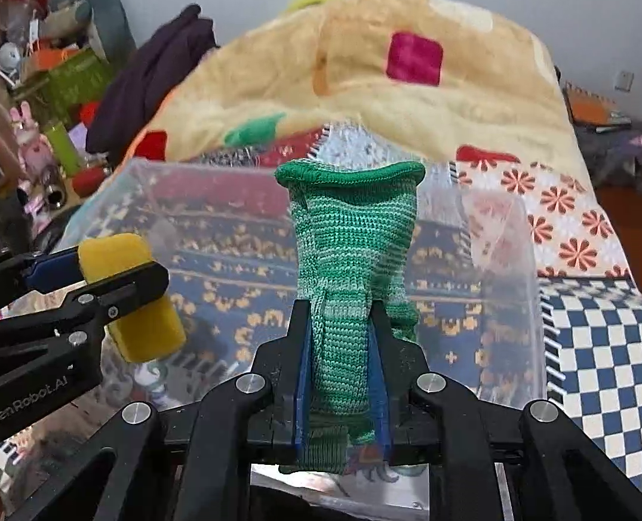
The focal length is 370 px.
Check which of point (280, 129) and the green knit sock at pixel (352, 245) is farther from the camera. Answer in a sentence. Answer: Point (280, 129) lies farther out.
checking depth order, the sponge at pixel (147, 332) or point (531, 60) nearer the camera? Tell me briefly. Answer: Looks like the sponge at pixel (147, 332).
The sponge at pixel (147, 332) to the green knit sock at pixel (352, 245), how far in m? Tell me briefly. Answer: About 0.107m.
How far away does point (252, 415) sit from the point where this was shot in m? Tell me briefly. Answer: Around 0.073m.
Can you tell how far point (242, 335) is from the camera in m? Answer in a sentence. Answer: It's about 0.217m away.
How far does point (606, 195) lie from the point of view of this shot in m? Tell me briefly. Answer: Approximately 0.940m.
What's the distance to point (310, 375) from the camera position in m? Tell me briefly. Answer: 0.097m or so.
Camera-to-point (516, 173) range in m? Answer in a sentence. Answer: It's 0.367m away.
